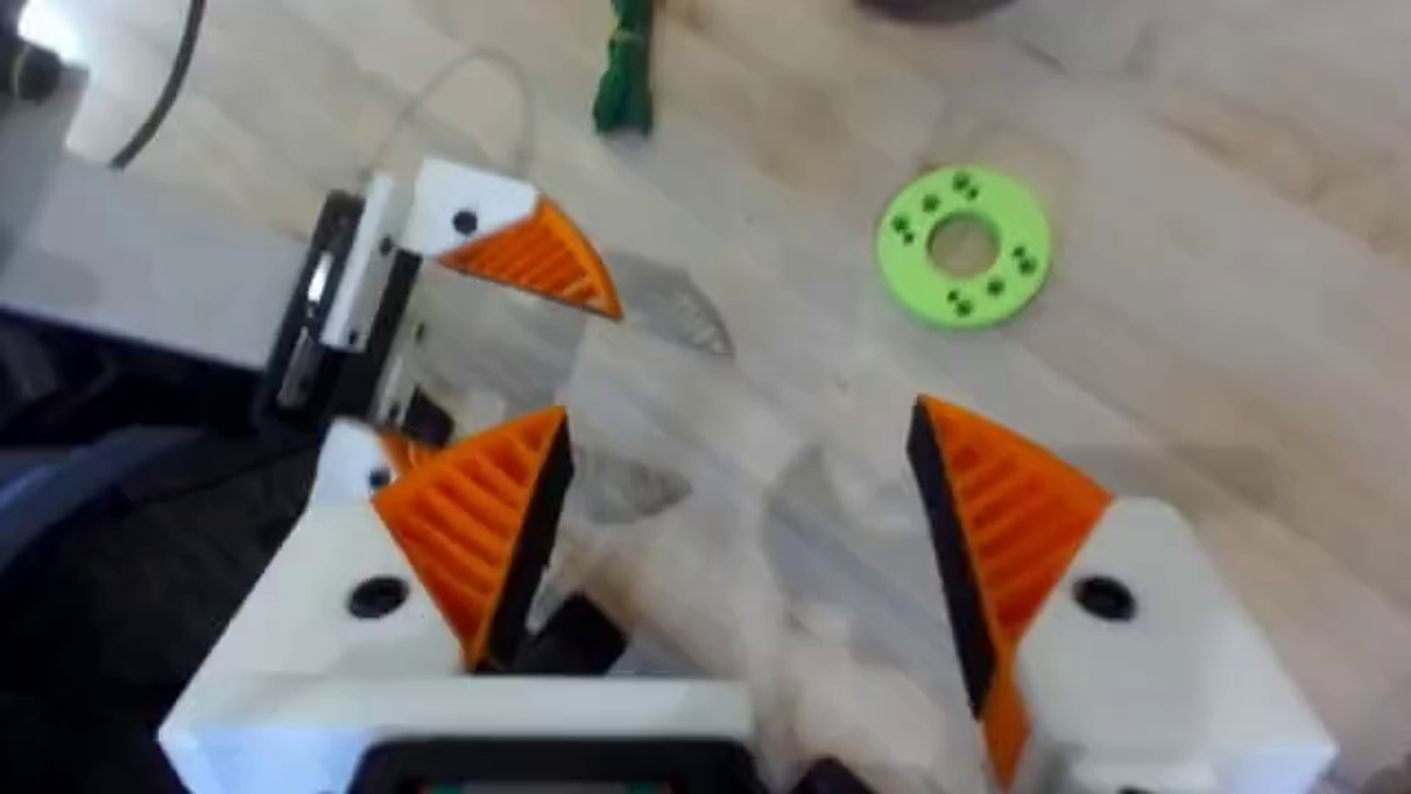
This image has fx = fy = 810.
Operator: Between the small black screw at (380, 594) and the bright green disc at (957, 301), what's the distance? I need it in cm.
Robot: 34.1 cm
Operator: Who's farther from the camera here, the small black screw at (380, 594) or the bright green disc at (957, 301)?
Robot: the bright green disc
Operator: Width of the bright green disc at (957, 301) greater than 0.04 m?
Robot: yes
